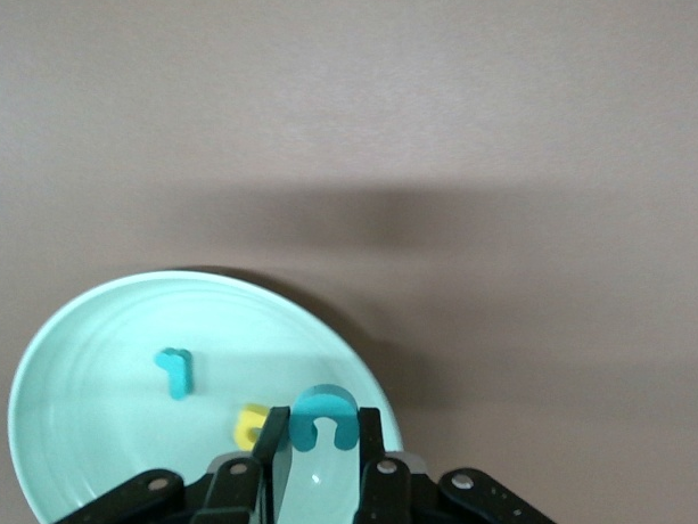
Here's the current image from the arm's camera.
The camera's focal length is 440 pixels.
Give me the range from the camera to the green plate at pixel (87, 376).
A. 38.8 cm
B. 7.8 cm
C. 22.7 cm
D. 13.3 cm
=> C
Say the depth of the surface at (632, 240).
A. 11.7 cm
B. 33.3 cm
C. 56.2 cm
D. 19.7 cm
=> D
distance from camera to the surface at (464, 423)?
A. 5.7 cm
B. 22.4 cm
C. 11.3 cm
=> B
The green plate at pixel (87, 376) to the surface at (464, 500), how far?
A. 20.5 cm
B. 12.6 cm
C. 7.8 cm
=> A
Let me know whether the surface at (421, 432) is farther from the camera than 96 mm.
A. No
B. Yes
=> B
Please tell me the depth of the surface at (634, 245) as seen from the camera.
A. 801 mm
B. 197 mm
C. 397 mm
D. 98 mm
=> B
